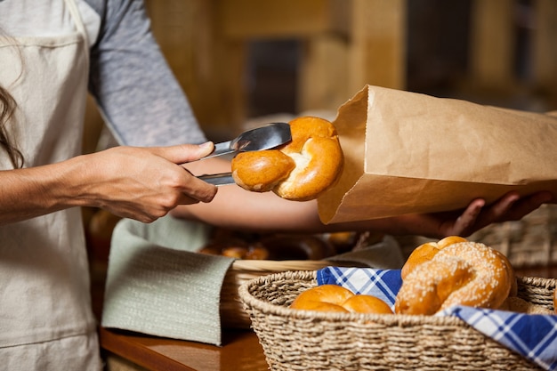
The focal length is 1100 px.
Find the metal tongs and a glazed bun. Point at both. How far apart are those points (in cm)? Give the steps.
Metal tongs: at (247, 145), depth ≈ 117.9 cm
Glazed bun: at (294, 163), depth ≈ 118.0 cm
Gap in the image plane ≈ 5.3 cm
Depth gap = 118.0 − 117.9 = 0.1 cm
Distance = √(gap in the image plane² + depth gap²) = √(5.3² + 0.1²) = 5.3 cm
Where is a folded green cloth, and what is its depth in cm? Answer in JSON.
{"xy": [164, 281], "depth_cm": 135.7}
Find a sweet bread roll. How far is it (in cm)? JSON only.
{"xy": [456, 280], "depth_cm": 104.5}
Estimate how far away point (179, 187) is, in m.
1.18
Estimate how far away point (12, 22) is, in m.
1.36
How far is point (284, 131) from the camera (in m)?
1.19
